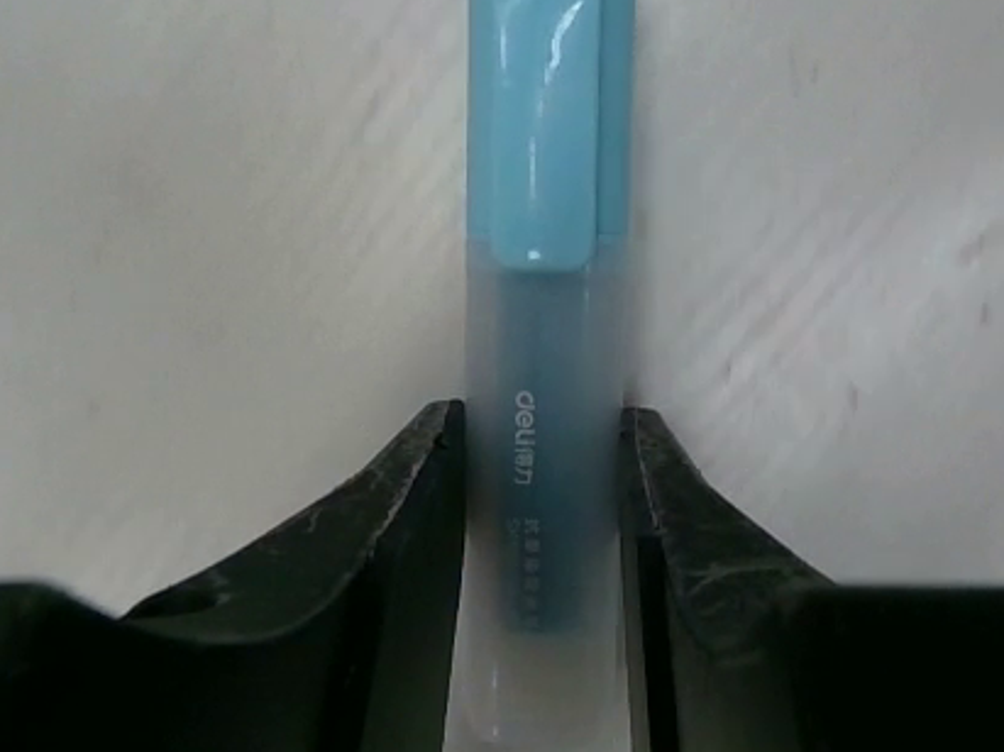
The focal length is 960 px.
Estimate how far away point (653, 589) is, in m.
0.085
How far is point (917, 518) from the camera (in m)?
0.153
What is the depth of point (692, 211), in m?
0.145
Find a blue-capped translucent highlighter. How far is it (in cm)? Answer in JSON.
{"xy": [553, 13], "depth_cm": 12.6}
